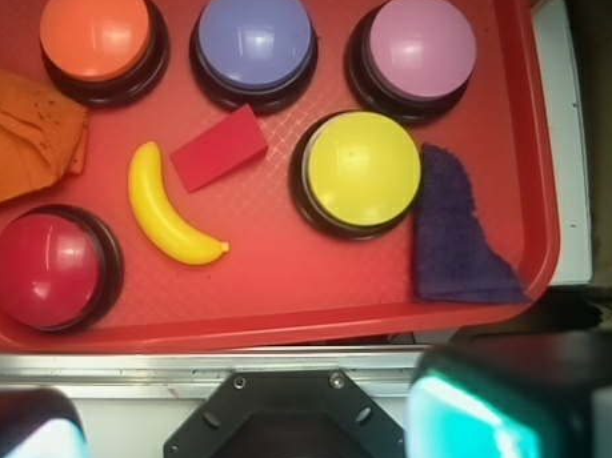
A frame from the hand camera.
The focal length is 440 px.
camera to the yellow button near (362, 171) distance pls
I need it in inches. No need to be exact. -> Around 11in.
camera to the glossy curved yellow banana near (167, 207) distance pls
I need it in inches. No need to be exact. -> Around 11in.
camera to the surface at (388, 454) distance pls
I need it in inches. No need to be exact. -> Around 11in.
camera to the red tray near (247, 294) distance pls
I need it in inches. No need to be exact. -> Around 12in.
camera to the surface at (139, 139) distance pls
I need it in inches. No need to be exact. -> Around 12in.
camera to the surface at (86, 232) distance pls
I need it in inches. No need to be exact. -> Around 11in.
